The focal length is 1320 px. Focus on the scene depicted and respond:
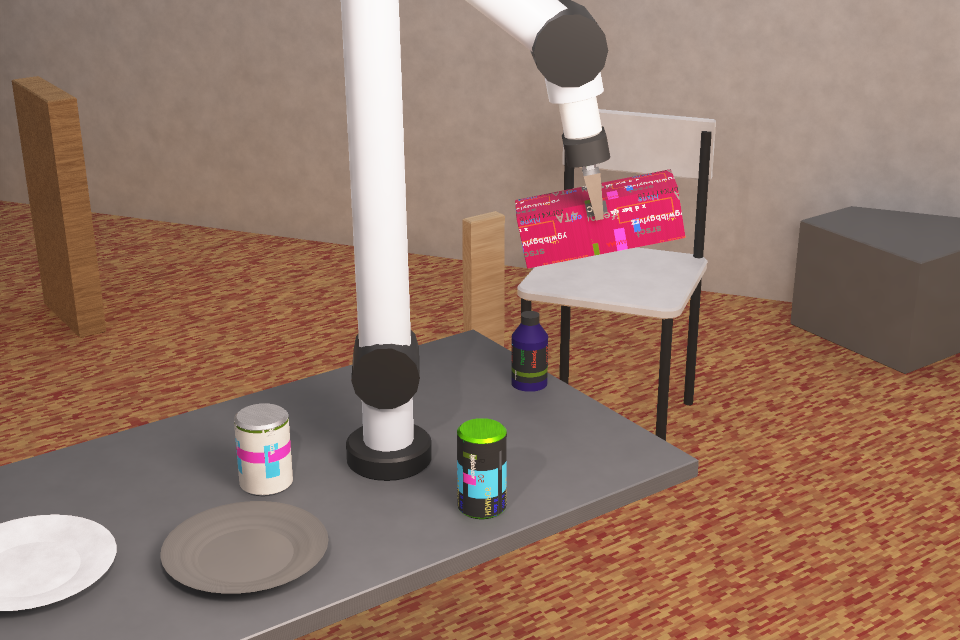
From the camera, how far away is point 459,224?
16.089ft

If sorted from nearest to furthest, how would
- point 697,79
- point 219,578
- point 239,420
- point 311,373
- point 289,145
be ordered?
point 219,578 → point 239,420 → point 311,373 → point 697,79 → point 289,145

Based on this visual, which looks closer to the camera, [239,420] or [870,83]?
[239,420]

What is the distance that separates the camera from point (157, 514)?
178.6cm

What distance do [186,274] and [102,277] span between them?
30.1 cm

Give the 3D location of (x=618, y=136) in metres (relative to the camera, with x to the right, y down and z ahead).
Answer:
(0.381, -0.505, 3.643)

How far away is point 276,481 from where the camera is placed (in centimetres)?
182.0

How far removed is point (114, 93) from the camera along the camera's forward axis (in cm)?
520.9

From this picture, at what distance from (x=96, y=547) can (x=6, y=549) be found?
11.9 cm

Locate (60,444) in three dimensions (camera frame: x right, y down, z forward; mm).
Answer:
(-1162, 345, 3667)

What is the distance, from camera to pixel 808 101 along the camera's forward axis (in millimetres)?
4294

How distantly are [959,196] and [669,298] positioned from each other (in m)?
1.375

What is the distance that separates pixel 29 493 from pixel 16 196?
4.041 m

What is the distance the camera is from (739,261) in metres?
4.583

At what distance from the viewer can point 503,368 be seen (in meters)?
2.196

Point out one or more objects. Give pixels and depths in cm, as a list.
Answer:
- can (263,449): 179.4 cm
- plate (244,547): 170.5 cm

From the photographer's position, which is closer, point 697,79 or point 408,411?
point 408,411

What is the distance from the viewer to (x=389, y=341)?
1803 millimetres
